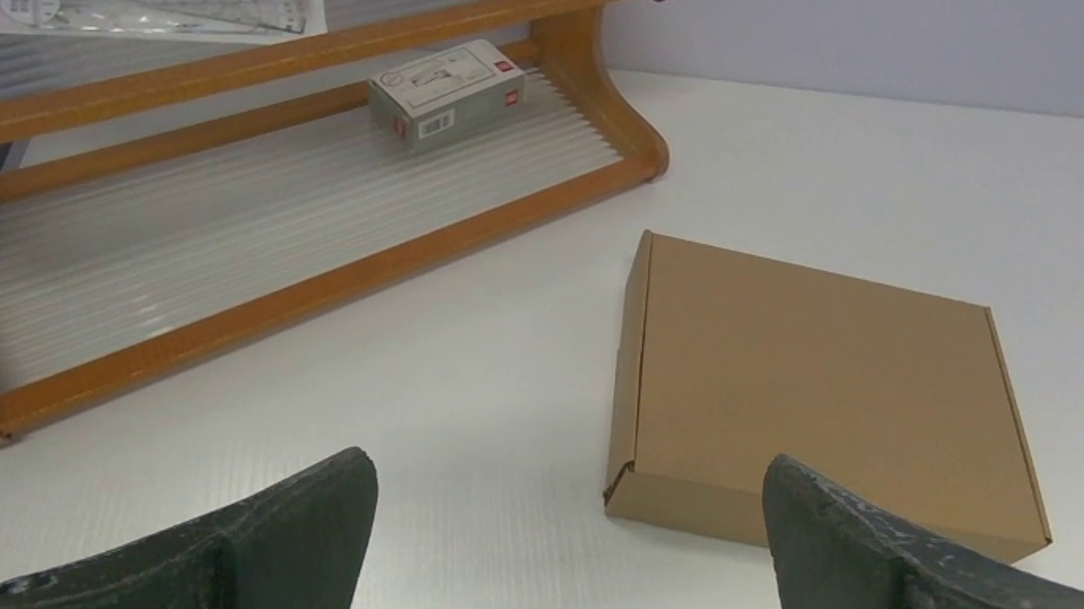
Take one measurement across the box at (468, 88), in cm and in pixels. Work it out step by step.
Actual span ≈ 12.2 cm
Endpoints: (377, 122), (521, 69)
Apparent span = sqrt((521 - 377)^2 + (122 - 69)^2) = 153 px
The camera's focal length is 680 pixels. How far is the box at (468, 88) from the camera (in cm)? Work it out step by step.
Distance from the camera = focal length * actual span / apparent span = 680 * 12.2 / 153 = 54.2 cm
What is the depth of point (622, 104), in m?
0.574
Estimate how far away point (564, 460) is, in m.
0.429
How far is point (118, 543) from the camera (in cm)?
35.5
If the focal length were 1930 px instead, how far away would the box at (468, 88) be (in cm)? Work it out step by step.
Distance from the camera = focal length * actual span / apparent span = 1930 * 12.2 / 153 = 153.9 cm
